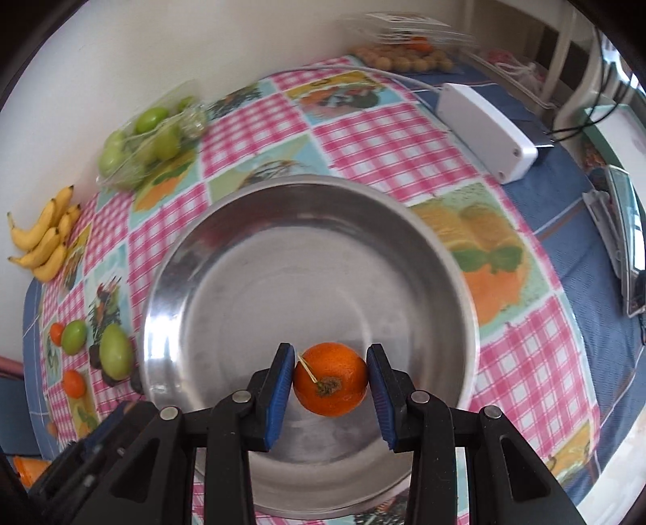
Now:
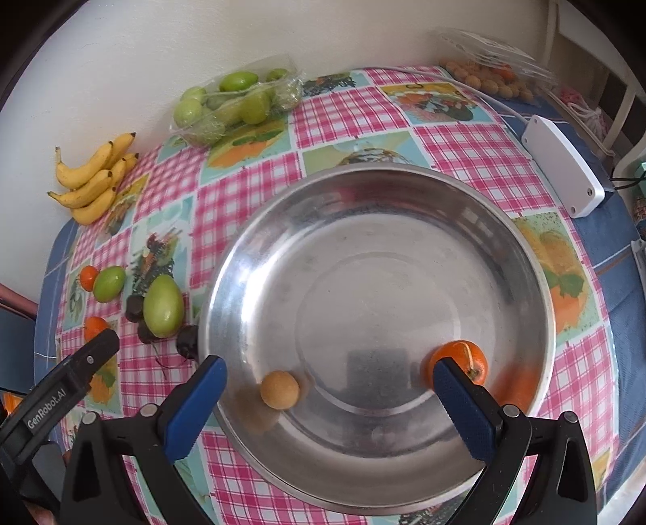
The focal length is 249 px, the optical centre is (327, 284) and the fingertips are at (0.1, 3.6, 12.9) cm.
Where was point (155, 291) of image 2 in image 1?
[106, 340]
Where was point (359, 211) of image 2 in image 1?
[257, 232]
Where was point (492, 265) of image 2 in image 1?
[398, 259]
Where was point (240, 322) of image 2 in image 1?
[171, 358]
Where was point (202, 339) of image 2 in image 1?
[144, 380]
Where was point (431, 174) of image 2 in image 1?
[318, 180]
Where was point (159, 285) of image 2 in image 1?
[109, 334]
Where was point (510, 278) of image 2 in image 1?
[417, 269]
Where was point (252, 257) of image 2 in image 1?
[171, 298]
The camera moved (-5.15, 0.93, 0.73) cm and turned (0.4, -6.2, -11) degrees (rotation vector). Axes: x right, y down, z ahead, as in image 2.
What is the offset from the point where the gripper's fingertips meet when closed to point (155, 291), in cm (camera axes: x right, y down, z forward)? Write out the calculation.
Same point in image 1: (106, 340)
Lens distortion: too large to triangulate
Depth by eye ~ 17.3 cm
Right of the camera ~ -14.6 cm
Down from the camera ~ 0.6 cm
From the fingertips = (right, down, depth) - fingertips = (-14.6, 0.6, 17.3) - (0.1, 3.6, 12.9) = (-14.7, -3.0, 4.4) cm
Would the fingertips close on that exact spot? no
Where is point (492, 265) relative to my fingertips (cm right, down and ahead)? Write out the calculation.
Same point in image 1: (398, 259)
Lens distortion: too large to triangulate
Depth by eye ~ 15.2 cm
Right of the camera ~ 12.0 cm
Down from the camera ~ -1.4 cm
From the fingertips = (right, down, depth) - fingertips = (12.0, -1.4, 15.2) - (0.1, 3.6, 12.9) = (11.9, -5.0, 2.3) cm
Would the fingertips close on that exact spot? no
